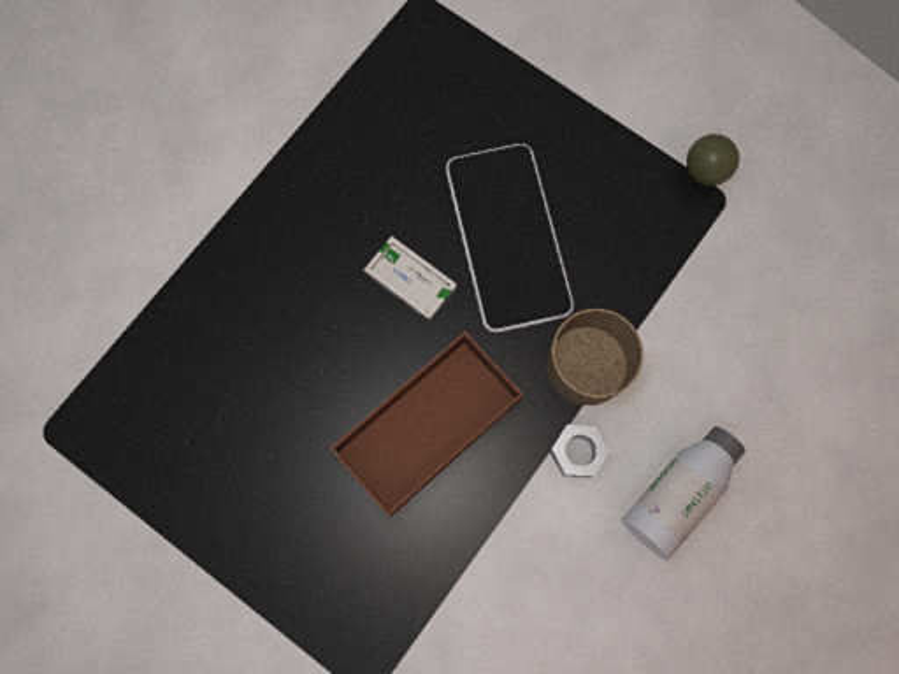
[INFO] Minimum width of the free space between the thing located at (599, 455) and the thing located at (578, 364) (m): 0.018
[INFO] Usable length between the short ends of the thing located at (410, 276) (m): 0.061
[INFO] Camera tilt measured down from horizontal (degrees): 77
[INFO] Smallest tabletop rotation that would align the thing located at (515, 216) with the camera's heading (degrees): 14
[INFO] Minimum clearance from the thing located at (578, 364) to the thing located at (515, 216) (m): 0.010
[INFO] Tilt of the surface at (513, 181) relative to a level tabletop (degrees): 0
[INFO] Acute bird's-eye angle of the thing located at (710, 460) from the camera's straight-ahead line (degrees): 42
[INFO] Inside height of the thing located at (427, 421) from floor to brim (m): 0.030
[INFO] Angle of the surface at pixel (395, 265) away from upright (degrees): 90
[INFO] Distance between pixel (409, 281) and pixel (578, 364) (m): 0.154
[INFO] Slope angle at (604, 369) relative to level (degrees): 0
